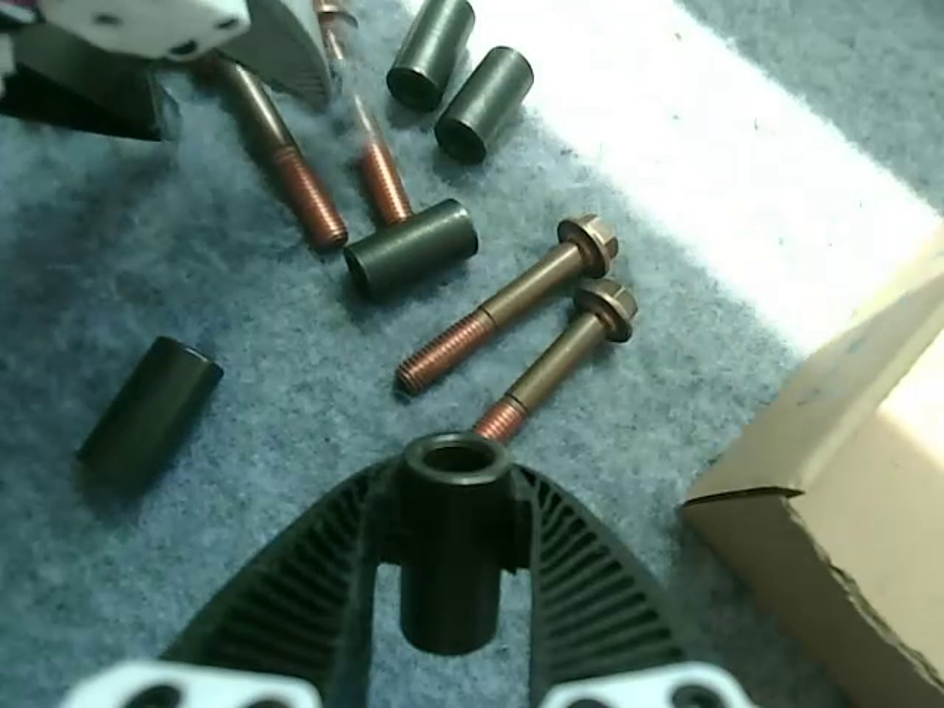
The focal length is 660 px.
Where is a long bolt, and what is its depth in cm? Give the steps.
Position in the image: (587, 247)
Opposite edges: (420, 392), (607, 226)
Apparent size = √((607 - 420)² + (392 - 226)²) = 250 px
Physical size ≈ 7.1 cm
Distance from the camera = focal length · physical size / apparent size = 660 · 7.1 / 250 = 18.7 cm
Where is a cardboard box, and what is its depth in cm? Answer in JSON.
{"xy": [820, 505], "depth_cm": 19.4}
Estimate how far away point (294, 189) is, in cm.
18.9
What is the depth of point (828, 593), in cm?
14.4
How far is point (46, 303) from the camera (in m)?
0.171
